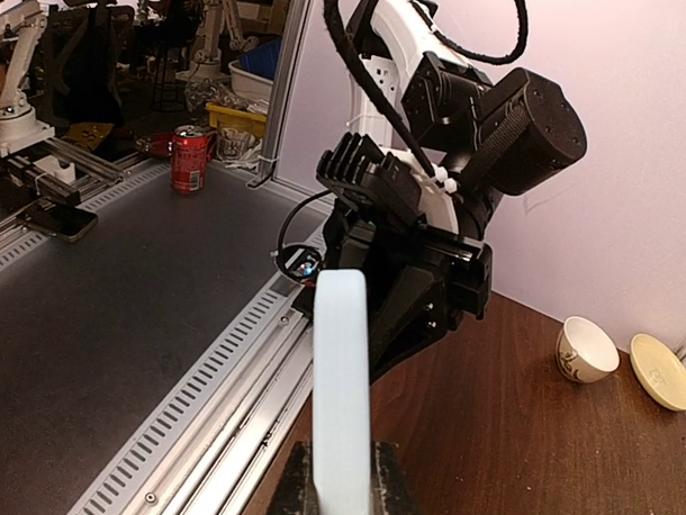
* **camera-to-pixel <429, 502> distance:** 0.330 metres
* **pixel <288, 60> depth (from camera):** 0.624 metres
* **camera depth of pixel <52, 295>:** 0.397 metres
* **measured depth of pixel <567, 323>:** 0.532 metres
